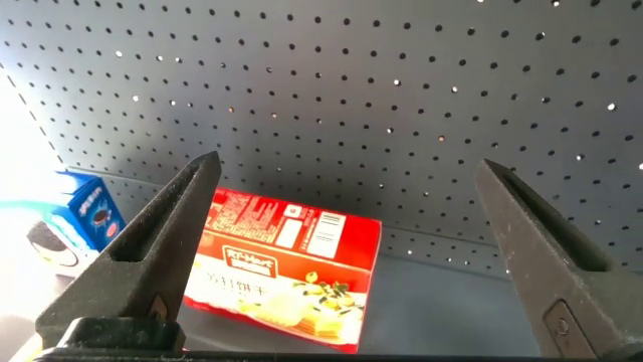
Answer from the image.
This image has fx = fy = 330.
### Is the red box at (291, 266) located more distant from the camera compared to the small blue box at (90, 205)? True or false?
False.

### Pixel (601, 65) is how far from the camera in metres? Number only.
0.249

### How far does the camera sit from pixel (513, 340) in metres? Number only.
0.363

